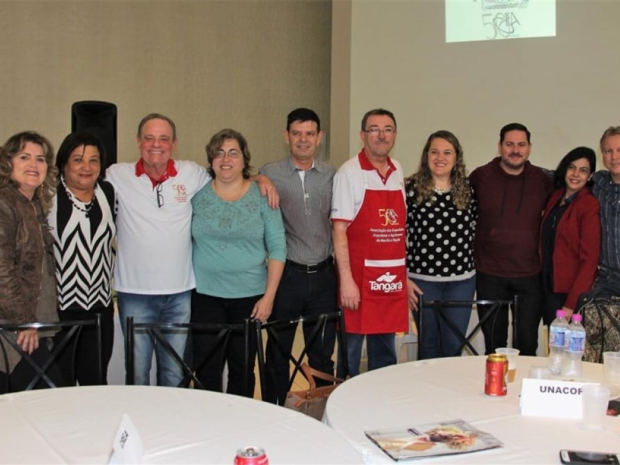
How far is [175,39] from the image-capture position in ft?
20.1

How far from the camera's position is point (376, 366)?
3.35 m

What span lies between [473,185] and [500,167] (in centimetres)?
17

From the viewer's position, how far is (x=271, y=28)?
637 cm

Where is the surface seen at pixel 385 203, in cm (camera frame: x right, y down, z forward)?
(37, -14, 309)

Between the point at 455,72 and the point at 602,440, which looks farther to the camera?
the point at 455,72

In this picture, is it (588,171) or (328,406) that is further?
(588,171)

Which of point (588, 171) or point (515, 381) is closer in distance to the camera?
point (515, 381)

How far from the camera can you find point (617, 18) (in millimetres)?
4947

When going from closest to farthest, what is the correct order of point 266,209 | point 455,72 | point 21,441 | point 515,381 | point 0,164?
point 21,441
point 515,381
point 0,164
point 266,209
point 455,72

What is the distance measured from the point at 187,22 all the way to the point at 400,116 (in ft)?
7.63

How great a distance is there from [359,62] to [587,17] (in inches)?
72.3

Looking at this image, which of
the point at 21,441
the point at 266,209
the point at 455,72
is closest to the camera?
the point at 21,441

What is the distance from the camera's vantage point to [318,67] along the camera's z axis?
6.53m

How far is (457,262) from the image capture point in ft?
10.5

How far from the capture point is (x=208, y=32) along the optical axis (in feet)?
20.4

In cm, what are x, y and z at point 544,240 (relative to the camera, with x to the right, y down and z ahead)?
(123, 4, 331)

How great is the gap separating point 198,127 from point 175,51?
744 millimetres

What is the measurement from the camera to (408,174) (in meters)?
5.54

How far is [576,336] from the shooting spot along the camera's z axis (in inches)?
79.3

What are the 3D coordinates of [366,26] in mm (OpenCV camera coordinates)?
(485, -1754, 5421)

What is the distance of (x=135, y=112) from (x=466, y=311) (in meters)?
4.11

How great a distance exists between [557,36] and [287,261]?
132 inches
